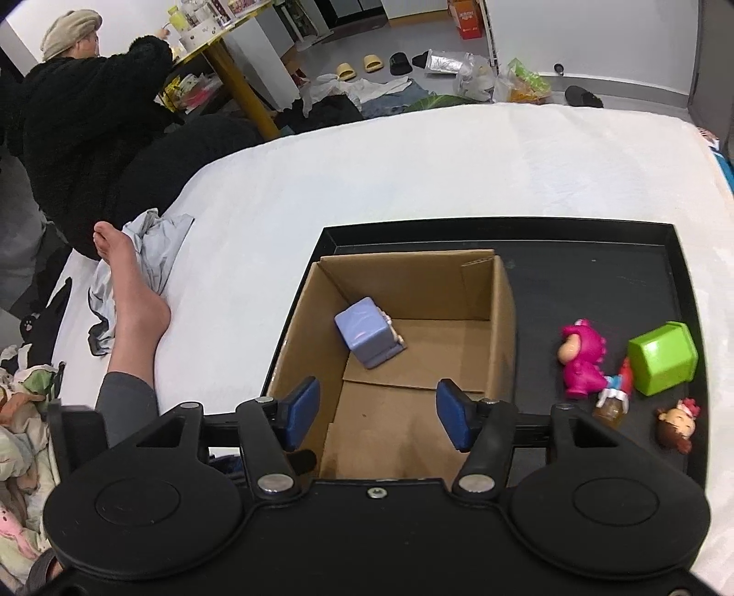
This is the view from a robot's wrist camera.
A string stretched from the cardboard box @ <390, 431> to the point at <136, 409> would measure 14.4 in.
The distance from the point at <569, 359> to the point at <374, 414> is 7.0 in.
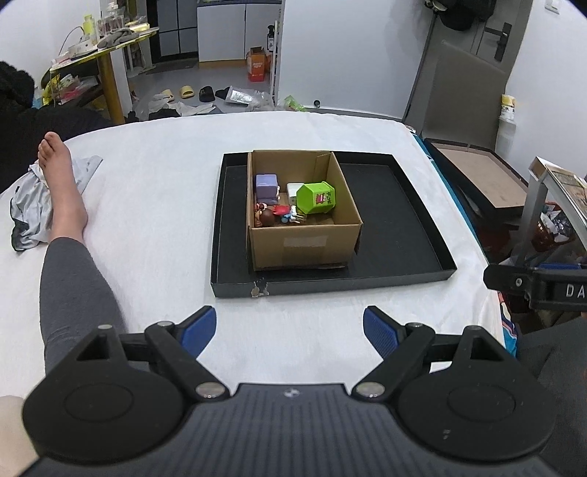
A string stretched from the cardboard box @ <305, 246> to the green cube @ <317, 198> would measure 4.4 in.
The distance from the purple cube @ <268, 187> to the white charger @ <294, 191> is 2.1 in.
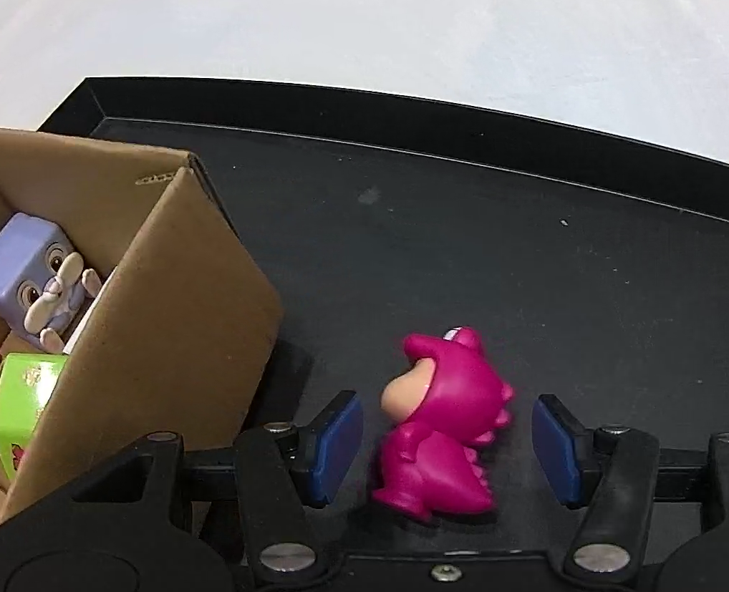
A string stretched from the pink dinosaur toy @ <442, 423> to the point at <223, 534> would measure 3.4 in.
The distance from the point at <728, 24> to the point at <267, 52> is 12.7 in.
